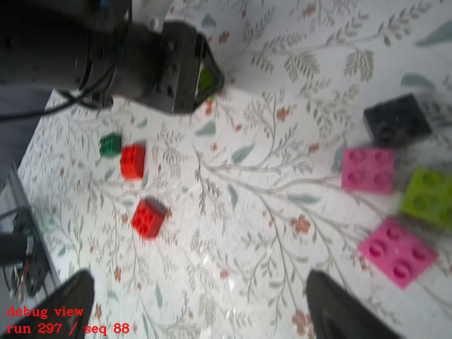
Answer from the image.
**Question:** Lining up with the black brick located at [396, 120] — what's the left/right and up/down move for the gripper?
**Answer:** 146mm right and 37mm up.

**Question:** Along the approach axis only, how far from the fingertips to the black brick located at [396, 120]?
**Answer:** That'd be 99mm.

